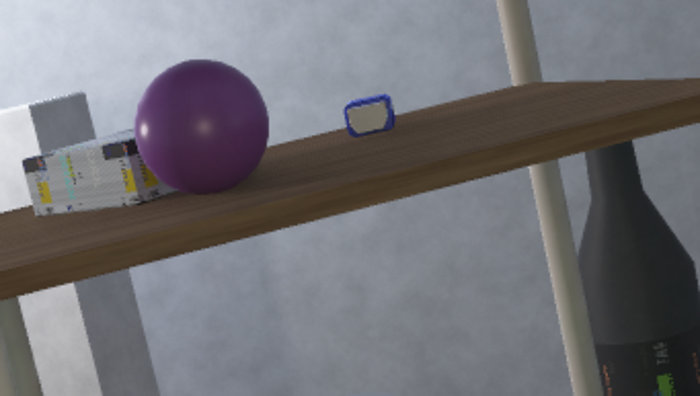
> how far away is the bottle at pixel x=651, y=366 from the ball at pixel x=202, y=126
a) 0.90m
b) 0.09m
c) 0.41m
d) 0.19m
c
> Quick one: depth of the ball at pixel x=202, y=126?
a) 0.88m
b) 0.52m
b
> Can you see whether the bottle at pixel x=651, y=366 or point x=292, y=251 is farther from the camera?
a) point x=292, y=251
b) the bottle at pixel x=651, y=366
a
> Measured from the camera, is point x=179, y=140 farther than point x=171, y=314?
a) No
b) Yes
a
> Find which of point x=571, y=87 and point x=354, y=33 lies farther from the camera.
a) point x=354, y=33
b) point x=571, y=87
a
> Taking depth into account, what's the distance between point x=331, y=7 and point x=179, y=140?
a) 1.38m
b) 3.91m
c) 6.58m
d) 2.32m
d
